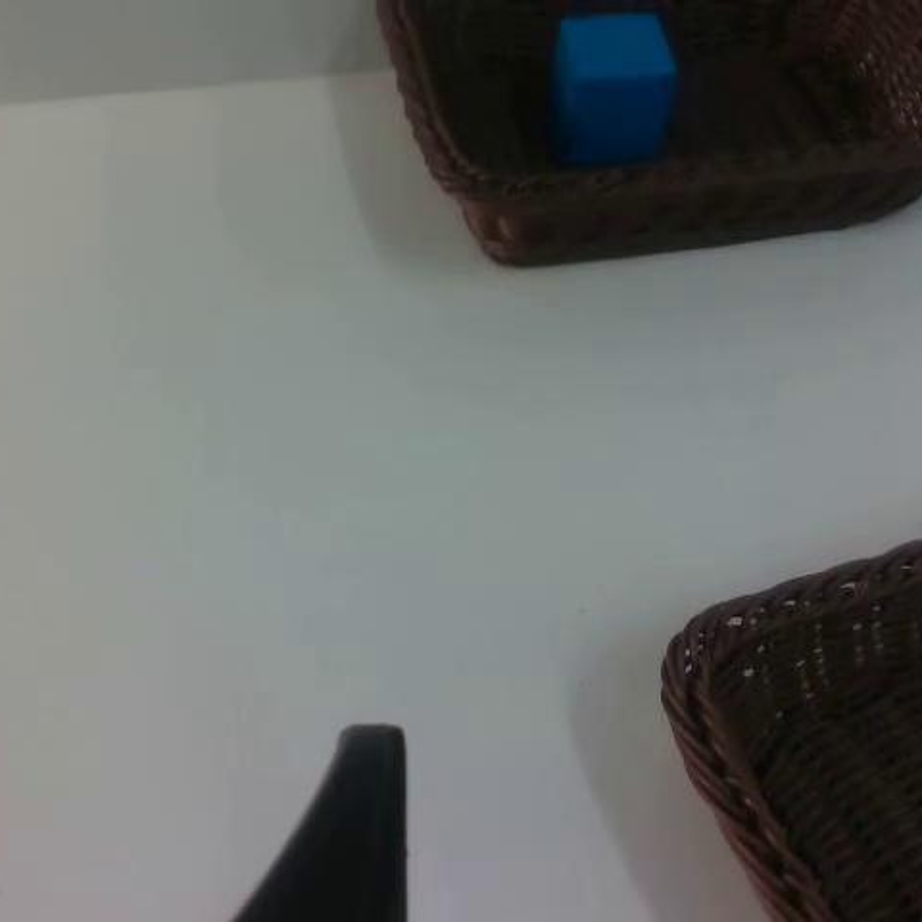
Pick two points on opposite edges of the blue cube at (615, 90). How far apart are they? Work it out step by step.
True span ≈ 5.9 cm
Edges: (552, 90), (675, 90)
Span in the image = 675 - 552 = 123 px
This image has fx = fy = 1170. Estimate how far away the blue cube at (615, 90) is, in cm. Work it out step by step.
Depth = focal length * true span / span in the image = 1170 * 5.9 / 123 = 56.1 cm
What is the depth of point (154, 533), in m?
0.496
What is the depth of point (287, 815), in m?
0.427
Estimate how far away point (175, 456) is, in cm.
51.9
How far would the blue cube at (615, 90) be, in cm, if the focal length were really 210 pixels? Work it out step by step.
Depth = focal length * true span / span in the image = 210 * 5.9 / 123 = 10.1 cm
